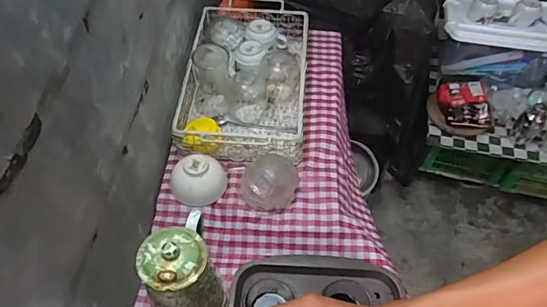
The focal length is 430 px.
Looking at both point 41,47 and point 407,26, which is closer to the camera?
point 41,47

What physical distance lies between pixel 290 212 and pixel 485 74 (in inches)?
43.81

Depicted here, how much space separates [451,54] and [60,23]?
142.5 cm

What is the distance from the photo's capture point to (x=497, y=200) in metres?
1.758

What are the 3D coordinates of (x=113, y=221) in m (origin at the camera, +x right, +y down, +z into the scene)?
(-0.239, 0.102, 0.629)

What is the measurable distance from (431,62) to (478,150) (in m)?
0.392

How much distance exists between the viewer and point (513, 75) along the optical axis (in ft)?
5.175

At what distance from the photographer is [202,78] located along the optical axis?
95.9cm

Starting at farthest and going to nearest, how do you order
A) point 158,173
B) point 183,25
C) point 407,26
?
point 407,26
point 183,25
point 158,173

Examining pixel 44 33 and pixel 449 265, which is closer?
pixel 44 33

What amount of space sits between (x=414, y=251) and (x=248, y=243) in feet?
3.238

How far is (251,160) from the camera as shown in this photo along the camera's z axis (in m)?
0.882

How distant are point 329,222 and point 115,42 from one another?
1.576 feet

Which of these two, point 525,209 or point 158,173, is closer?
point 158,173

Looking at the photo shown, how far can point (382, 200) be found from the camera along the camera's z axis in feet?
5.682

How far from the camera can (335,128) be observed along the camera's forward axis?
37.58 inches

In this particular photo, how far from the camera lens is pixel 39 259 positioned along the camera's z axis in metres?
0.431

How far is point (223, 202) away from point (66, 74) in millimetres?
426

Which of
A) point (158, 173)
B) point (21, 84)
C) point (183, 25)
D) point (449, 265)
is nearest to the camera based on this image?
point (21, 84)

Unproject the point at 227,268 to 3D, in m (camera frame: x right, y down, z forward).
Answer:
(-0.085, 0.215, 0.776)

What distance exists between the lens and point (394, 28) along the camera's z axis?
3.990 feet

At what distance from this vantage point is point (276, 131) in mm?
939

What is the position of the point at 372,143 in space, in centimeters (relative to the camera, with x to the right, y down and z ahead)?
(35.6, -3.5, 154.1)
